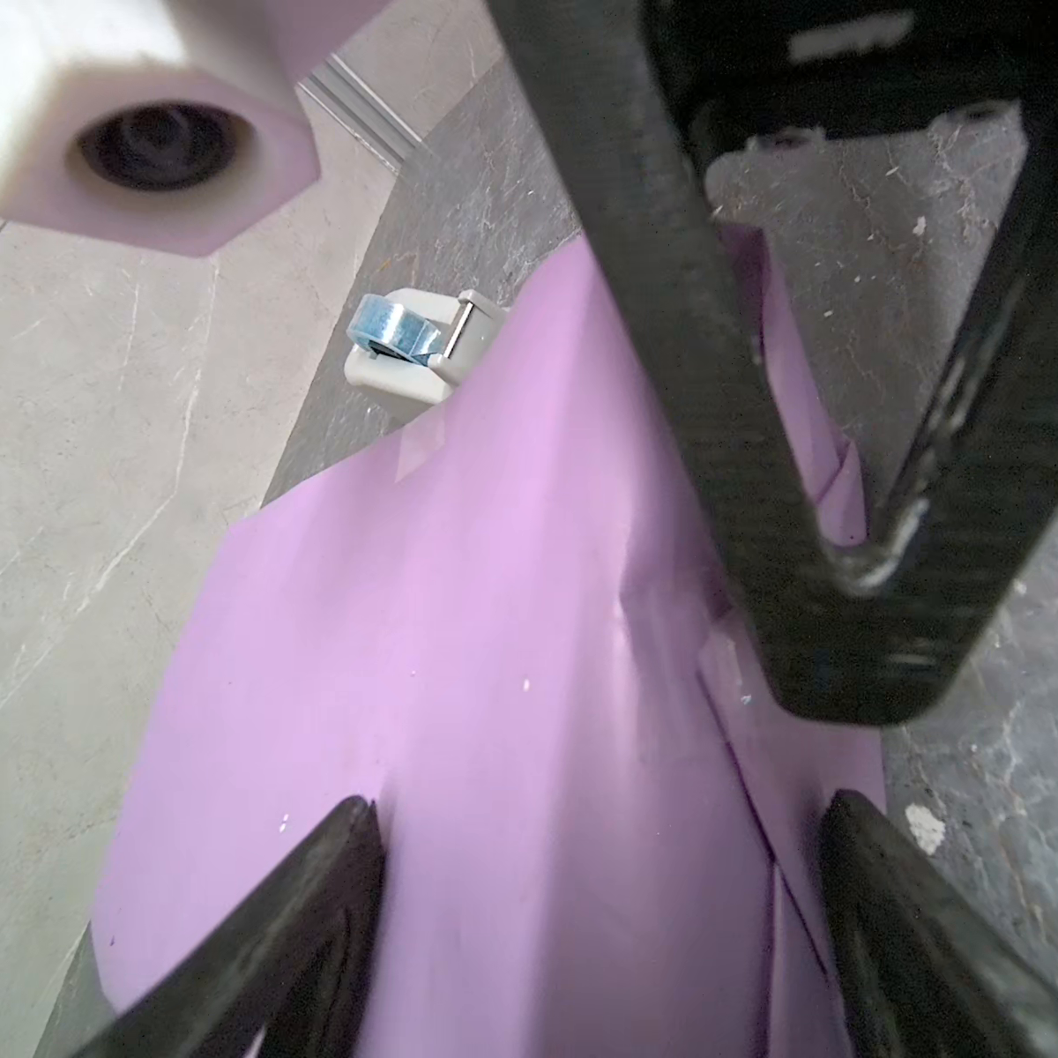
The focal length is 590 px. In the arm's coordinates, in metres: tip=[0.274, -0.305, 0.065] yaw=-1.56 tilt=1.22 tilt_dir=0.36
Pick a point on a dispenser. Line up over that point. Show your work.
Dispenser: pixel (412, 353)
Spot straight below the gripper: (597, 842)
Offset right in the image: about -0.124 m
Offset up in the image: about 0.205 m
Image right, in the arm's axes = (cos(yaw), sin(yaw)) = (cos(-1.56), sin(-1.56)) = (0.011, -1.000)
Image up, in the arm's axes = (-sin(yaw), cos(yaw)) = (1.000, 0.011)
Move = offset right * image right + offset up * image up = -0.124 * (0.011, -1.000) + 0.205 * (1.000, 0.011) = (0.204, 0.126) m
Target = tip + move = (0.274, -0.305) + (0.204, 0.126) = (0.478, -0.179) m
Distance to move = sqrt(0.204^2 + 0.126^2) = 0.240 m
Already lined up (within 0.02 m)? 0.240 >= 0.02, so no
